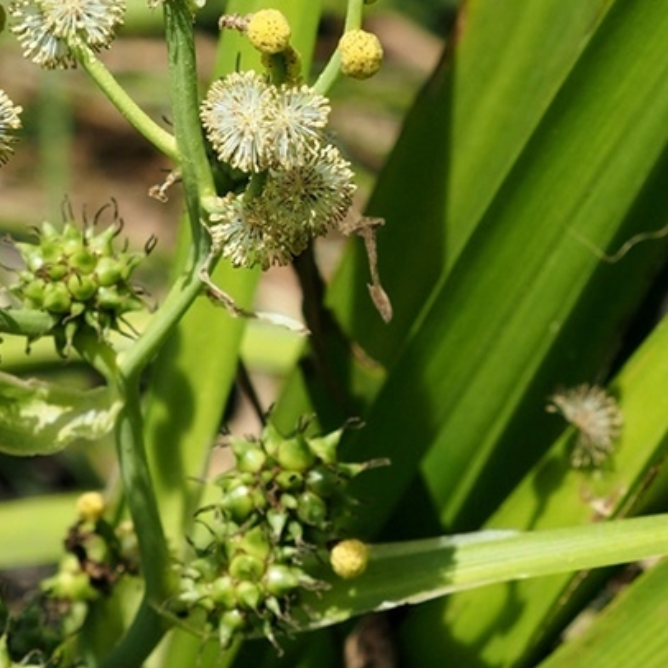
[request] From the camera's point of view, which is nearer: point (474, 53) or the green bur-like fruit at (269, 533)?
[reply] The green bur-like fruit at (269, 533).
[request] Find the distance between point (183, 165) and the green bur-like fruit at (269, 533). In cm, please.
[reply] Around 5.2cm.
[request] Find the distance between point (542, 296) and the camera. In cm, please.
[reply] Around 39.5cm.
